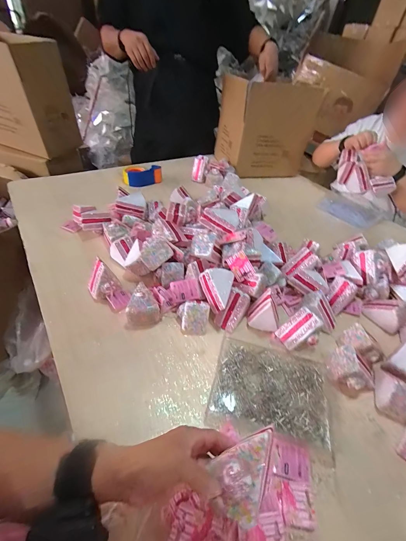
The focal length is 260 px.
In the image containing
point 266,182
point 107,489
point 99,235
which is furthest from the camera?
point 266,182

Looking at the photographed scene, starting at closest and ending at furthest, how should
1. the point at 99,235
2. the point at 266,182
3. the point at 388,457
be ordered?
1. the point at 388,457
2. the point at 99,235
3. the point at 266,182

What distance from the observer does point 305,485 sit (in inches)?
14.75

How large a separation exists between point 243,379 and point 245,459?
0.726 feet

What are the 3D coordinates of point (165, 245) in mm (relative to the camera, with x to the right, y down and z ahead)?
(-88, -60, 609)

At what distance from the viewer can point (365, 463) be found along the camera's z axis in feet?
1.335

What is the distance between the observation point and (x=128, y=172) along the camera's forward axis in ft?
3.446

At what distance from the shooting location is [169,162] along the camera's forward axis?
4.207 feet

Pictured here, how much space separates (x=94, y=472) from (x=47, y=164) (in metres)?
1.555

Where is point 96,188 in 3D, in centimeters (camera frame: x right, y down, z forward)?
(-45.2, -34.8, 108.8)

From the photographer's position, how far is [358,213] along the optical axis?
40.45 inches

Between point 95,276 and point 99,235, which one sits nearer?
point 95,276

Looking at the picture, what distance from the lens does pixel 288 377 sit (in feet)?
1.633

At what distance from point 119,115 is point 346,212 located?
2.217 meters

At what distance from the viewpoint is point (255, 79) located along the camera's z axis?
45.77 inches

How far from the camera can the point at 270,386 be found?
0.480 meters

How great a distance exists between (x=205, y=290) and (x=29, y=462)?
1.282ft

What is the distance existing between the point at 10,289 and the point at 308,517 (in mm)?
1041

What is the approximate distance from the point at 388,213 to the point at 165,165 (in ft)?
3.481

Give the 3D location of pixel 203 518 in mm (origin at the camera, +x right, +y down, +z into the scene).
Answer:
(0, 324, 335)

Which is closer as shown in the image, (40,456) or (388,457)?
(40,456)

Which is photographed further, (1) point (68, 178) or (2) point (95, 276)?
(1) point (68, 178)

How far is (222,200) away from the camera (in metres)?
0.804
